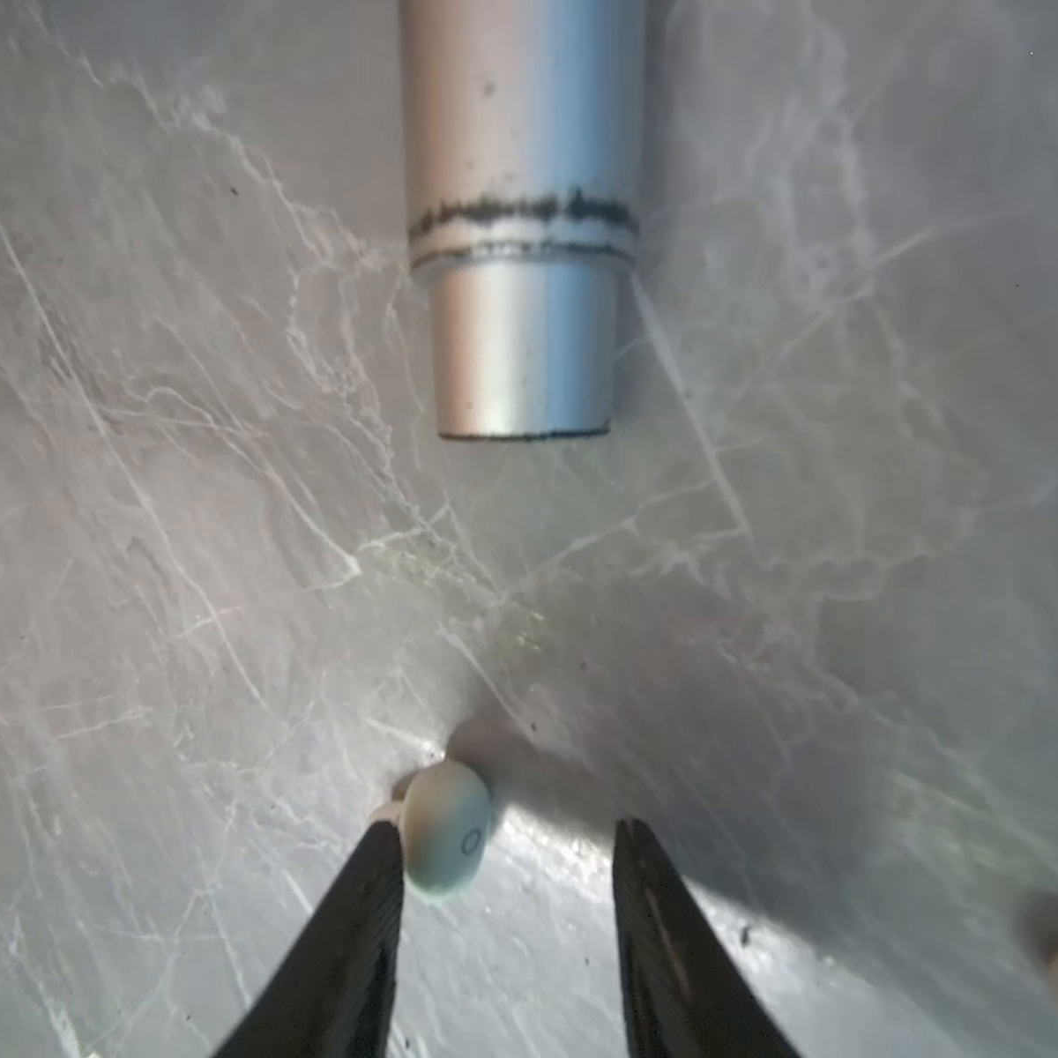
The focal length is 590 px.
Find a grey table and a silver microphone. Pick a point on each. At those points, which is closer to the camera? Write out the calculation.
Grey table: at (47, 459), depth ≈ 13.7 cm
Silver microphone: at (523, 274), depth ≈ 7.1 cm
Compare the depths: 7.1 < 13.7
Answer: silver microphone
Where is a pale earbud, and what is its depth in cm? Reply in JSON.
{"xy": [448, 838], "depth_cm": 10.0}
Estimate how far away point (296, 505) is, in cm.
11.7
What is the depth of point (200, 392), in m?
0.12
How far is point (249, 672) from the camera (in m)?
0.12
